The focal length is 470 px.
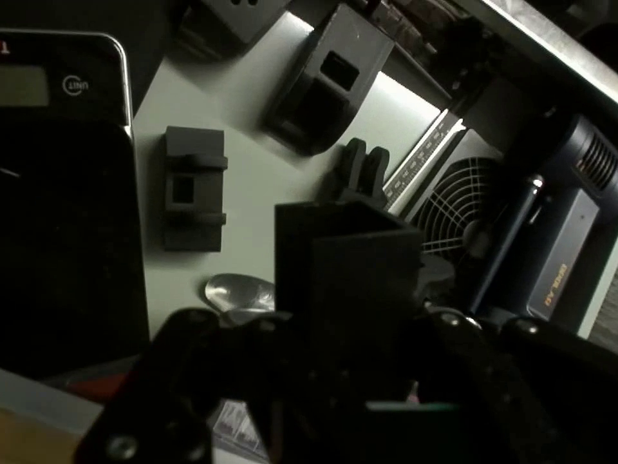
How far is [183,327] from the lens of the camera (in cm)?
11.8

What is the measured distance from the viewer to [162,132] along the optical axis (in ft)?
1.011

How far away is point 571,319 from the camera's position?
35.0 centimetres

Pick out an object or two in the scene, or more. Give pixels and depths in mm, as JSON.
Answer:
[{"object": "longer slotted black block", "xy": [311, 84], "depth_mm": 293}]

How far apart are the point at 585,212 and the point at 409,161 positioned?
0.128 metres

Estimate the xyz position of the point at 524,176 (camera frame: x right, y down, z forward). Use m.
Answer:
(0.158, -0.041, 0.361)

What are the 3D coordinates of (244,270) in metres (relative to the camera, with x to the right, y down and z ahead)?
(-0.046, 0.027, 0.331)

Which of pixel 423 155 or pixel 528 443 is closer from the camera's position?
pixel 528 443

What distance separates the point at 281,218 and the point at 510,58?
0.950 ft

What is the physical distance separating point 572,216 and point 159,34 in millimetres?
306

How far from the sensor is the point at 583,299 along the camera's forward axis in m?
0.351

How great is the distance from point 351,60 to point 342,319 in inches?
8.52

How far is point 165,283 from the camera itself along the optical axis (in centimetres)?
31.4

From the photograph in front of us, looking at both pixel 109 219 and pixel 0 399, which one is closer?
pixel 0 399

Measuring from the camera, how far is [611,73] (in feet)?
1.100

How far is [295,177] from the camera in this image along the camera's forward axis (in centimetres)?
33.9

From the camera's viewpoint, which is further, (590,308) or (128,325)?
(590,308)

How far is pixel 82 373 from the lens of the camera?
273mm
